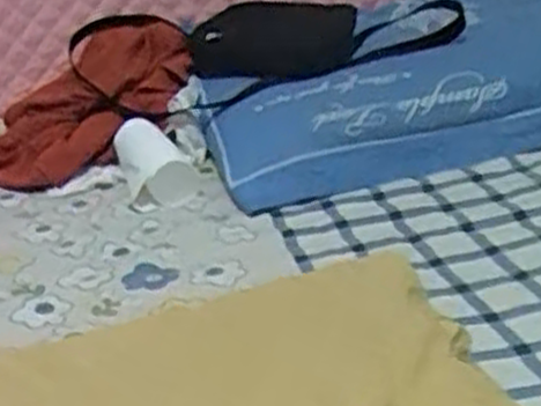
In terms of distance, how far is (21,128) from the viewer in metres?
1.282

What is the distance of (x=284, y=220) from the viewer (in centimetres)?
109.7

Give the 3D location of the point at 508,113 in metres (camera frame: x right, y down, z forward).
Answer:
(0.308, -0.115, 1.211)

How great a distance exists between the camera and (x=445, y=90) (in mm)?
1220

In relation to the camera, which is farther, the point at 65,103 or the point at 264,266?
the point at 65,103

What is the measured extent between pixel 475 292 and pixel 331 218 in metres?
0.214

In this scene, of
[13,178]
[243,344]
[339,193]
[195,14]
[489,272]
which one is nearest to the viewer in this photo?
[243,344]

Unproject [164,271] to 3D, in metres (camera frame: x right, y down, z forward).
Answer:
(-0.115, 0.074, 1.012)

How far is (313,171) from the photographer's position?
44.36 inches

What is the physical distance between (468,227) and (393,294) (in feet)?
0.929

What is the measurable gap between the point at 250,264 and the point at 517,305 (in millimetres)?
284

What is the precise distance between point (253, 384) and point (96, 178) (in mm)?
551

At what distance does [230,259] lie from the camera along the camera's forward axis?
3.393ft

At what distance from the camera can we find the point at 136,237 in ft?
3.555

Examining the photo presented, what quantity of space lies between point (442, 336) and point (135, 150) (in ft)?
1.923

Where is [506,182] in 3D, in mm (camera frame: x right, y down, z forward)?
(286, -25, 1133)

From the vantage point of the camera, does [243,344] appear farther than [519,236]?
No

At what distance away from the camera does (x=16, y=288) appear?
39.73 inches

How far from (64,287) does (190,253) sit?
0.146 metres

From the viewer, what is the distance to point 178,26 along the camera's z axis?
1.385 meters

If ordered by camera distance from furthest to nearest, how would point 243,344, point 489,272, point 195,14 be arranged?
1. point 195,14
2. point 489,272
3. point 243,344

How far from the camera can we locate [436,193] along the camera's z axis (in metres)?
1.130
